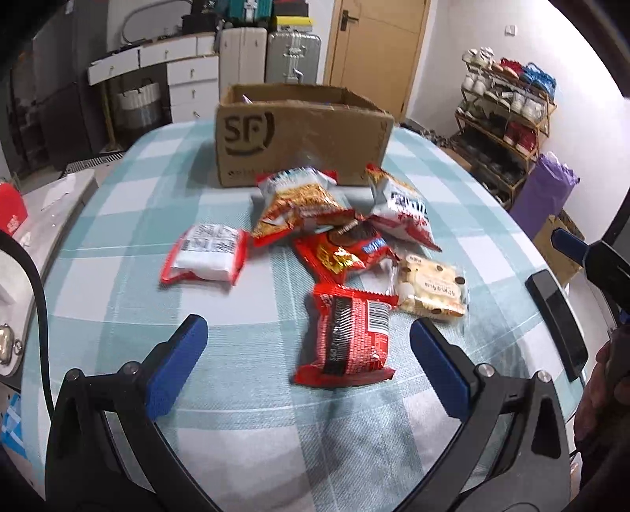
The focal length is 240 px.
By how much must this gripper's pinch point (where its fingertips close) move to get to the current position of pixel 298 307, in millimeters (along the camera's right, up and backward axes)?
(-8, -10, -50)

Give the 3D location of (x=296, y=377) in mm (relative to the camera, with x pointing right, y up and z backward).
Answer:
(-8, -83, -140)

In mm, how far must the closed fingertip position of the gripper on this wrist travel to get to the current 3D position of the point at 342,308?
35

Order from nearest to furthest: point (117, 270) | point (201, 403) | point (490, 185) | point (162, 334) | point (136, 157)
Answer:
1. point (201, 403)
2. point (162, 334)
3. point (117, 270)
4. point (136, 157)
5. point (490, 185)

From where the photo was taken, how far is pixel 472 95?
3.898ft

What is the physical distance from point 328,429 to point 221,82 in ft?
5.546

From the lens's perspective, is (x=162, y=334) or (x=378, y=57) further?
(x=378, y=57)

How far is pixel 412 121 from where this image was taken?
6.761 ft

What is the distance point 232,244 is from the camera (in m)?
0.186

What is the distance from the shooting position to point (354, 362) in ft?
0.433

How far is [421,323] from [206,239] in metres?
0.163

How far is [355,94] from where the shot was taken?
31.9 centimetres

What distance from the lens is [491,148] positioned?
1180 mm

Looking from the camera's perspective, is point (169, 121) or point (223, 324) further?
point (169, 121)

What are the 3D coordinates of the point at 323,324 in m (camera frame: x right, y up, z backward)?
(0.009, -0.050, -0.153)

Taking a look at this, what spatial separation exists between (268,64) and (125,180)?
1410 millimetres

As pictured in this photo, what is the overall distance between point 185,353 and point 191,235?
127mm

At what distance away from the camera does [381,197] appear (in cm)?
22.1

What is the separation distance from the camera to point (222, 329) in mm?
159

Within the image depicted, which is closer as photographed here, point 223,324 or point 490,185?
point 223,324

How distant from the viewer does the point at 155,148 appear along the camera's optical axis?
0.347 meters

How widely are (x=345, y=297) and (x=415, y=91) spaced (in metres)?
2.605

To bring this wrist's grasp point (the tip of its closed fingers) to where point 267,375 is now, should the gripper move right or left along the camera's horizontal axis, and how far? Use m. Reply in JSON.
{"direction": "left", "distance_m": 0.026}

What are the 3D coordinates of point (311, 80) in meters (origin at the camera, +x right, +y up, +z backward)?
(0.020, 1.109, -1.329)

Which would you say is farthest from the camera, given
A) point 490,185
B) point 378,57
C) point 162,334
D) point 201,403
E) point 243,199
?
point 378,57

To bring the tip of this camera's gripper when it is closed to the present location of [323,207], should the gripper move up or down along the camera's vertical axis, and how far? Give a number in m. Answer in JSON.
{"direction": "up", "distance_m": 0.068}

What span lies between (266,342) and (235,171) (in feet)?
0.624
